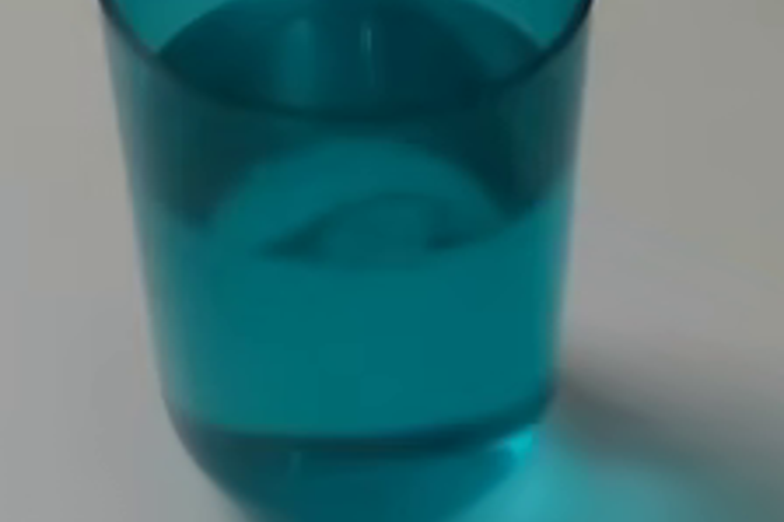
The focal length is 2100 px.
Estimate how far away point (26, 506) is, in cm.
34.1
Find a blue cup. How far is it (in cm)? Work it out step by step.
Pixel: (344, 1)
Opposite edges: (131, 182), (572, 182)
Apparent size = 572 - 131 = 441 px
Actual size ≈ 6.3 cm
Depth = focal length * actual size / apparent size = 2100 * 6.3 / 441 = 30.0 cm
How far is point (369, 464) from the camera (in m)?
0.322
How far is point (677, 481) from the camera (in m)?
0.354
